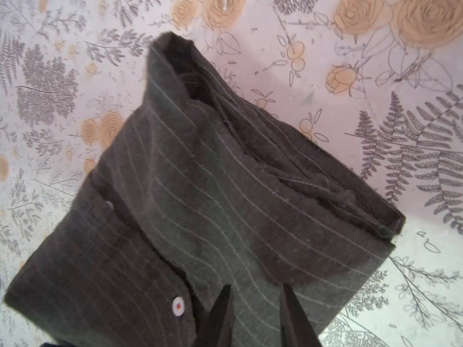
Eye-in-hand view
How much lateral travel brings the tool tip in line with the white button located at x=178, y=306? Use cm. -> Left: 5.2 centimetres.
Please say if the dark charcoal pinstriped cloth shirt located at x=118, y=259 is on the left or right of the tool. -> Left.
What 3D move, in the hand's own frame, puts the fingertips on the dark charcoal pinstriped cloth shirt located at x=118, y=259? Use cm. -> Left: 10.1 centimetres, down: 3.2 centimetres and forward: 5.2 centimetres.
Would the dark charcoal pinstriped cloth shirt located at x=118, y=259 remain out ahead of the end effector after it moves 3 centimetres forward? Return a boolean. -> True
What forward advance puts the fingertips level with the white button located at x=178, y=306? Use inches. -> 1.2 inches.
